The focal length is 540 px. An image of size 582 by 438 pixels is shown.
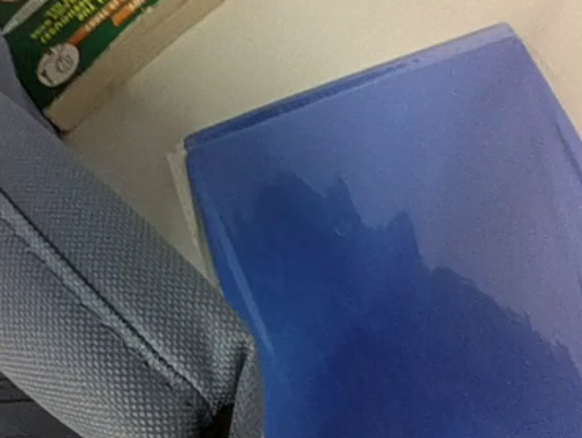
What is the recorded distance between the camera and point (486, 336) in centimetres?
18.4

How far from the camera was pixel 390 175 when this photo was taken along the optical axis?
8.26 inches

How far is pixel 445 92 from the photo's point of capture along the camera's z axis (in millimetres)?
219

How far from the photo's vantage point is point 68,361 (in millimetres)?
86

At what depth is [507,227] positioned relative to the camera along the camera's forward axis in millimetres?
196

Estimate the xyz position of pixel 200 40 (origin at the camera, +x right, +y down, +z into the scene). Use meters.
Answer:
(-0.042, -0.085, 0.246)

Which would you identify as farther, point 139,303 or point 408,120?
point 408,120

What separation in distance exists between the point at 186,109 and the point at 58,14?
0.080 m

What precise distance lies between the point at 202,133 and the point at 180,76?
3.4 centimetres

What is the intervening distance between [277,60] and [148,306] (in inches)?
6.71

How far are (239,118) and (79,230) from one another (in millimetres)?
138

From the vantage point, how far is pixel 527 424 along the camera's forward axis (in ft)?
0.557

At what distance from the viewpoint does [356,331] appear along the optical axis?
19.2 cm

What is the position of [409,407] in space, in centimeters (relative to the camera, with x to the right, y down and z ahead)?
(4.2, 6.5, 18.0)

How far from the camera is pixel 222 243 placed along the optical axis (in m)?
0.212

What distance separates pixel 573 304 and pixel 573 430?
0.150 ft

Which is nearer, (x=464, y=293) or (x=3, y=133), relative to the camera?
(x=3, y=133)

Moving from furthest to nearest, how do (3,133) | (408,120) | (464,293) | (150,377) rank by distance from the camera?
(408,120), (464,293), (3,133), (150,377)

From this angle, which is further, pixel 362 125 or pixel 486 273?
pixel 362 125

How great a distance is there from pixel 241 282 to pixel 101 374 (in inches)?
4.79

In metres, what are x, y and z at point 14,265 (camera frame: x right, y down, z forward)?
(-0.053, 0.009, 0.094)

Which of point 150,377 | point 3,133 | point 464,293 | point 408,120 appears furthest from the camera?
point 408,120

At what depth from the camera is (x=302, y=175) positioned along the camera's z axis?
0.215 meters
